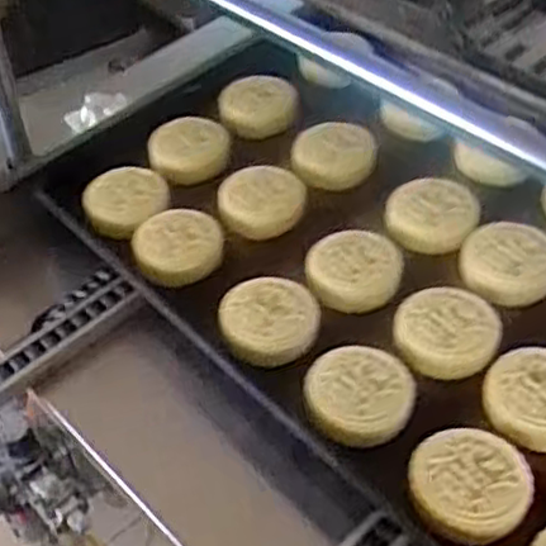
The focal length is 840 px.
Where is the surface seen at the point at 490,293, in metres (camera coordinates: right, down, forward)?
(0.170, 0.015, 0.675)

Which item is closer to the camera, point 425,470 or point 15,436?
point 425,470

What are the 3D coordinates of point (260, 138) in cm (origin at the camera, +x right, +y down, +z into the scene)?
(-1.2, -12.9, 79.9)

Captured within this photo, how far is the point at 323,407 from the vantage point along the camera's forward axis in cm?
58.5

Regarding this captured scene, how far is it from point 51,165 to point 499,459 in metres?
0.460

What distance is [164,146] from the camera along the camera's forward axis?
77.0cm

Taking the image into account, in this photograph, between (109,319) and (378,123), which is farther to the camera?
(378,123)

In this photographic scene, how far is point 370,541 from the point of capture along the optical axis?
552mm

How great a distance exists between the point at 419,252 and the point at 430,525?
24.8 cm

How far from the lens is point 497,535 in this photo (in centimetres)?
54.2

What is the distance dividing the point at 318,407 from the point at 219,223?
0.661 ft

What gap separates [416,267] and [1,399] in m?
0.349

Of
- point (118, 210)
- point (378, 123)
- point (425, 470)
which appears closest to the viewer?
point (425, 470)

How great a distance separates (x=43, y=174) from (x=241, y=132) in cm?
19.3

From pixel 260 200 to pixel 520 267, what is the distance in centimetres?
21.5

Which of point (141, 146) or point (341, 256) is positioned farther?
point (141, 146)

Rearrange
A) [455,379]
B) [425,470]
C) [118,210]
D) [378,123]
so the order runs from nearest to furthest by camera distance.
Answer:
[425,470], [455,379], [118,210], [378,123]

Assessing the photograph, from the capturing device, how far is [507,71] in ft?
1.717

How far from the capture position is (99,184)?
2.426 feet

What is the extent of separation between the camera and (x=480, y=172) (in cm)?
80.4

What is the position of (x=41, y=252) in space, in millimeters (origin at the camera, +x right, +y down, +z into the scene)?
(-222, -19, 791)

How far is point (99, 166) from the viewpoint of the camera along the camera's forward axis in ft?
2.538

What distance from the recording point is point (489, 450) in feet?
1.835
